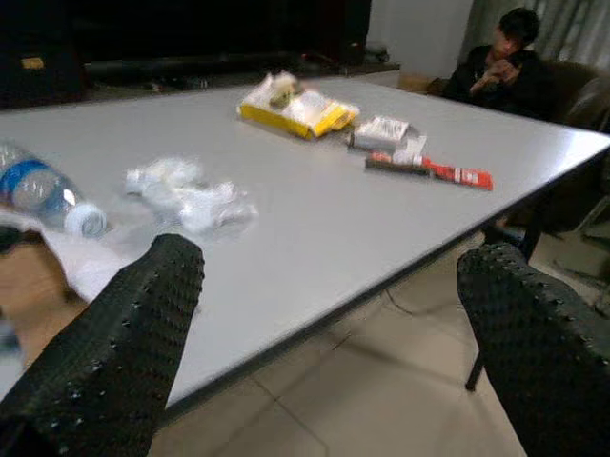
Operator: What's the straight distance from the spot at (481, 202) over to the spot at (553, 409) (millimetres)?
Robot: 411 millimetres
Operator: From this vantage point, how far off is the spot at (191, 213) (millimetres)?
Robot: 361 millimetres
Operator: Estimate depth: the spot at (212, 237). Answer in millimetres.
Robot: 352 millimetres
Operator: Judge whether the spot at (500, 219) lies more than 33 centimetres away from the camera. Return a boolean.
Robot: true
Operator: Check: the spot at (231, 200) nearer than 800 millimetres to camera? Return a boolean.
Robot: true
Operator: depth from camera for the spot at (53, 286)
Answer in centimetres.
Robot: 26.1 centimetres
